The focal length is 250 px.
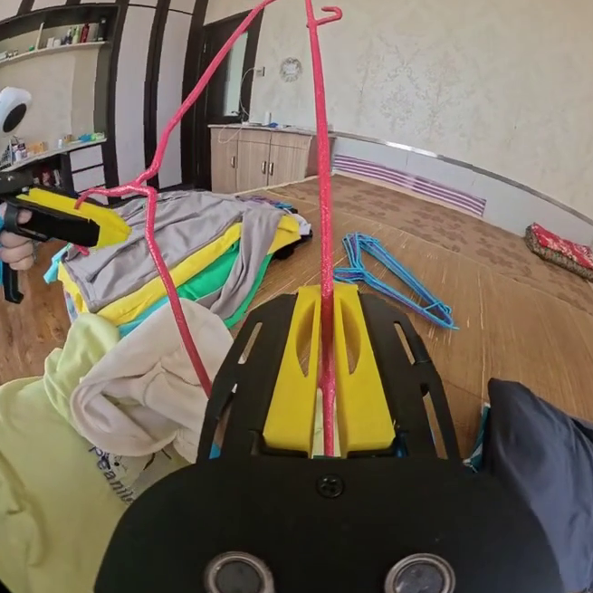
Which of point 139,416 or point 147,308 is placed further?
point 147,308

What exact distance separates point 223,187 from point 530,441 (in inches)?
118.13

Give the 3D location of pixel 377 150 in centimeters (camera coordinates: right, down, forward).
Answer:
(70.4, -131.8, 197.9)

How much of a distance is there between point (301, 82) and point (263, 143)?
82.4cm

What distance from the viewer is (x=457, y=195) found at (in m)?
1.73

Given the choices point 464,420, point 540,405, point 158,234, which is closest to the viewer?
point 540,405

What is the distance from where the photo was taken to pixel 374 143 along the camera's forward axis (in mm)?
1964

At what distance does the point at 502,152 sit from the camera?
138.0 cm

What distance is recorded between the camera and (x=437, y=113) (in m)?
1.53

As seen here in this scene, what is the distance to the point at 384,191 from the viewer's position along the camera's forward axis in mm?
1891

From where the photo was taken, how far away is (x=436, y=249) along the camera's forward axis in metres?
1.04

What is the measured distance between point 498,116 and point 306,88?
5.943 feet

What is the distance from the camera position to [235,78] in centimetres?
241.0

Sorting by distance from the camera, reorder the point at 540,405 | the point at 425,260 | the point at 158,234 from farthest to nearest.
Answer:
the point at 425,260, the point at 158,234, the point at 540,405

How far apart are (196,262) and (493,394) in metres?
0.70

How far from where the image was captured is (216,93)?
2.66 meters

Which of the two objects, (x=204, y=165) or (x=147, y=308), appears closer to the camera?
(x=147, y=308)

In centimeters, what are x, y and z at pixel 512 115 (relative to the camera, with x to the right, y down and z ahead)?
(163.2, -142.2, 117.5)

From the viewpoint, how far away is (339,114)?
200.6cm

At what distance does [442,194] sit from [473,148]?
0.48 meters

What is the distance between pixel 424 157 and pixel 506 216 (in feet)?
2.88

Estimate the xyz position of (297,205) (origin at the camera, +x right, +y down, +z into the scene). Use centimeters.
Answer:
(-0.3, -49.8, 133.3)

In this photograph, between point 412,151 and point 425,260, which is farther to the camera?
point 412,151
